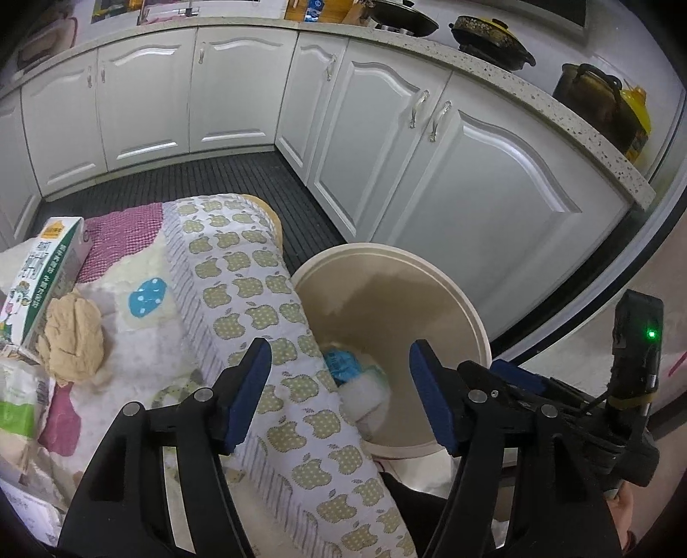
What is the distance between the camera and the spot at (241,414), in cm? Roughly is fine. 8
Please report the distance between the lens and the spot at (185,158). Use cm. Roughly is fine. 107
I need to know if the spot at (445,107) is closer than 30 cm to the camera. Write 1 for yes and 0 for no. 0
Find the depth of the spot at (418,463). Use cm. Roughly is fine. 47
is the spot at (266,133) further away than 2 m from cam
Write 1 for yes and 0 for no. 0
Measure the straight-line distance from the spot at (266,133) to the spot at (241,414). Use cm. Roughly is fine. 145
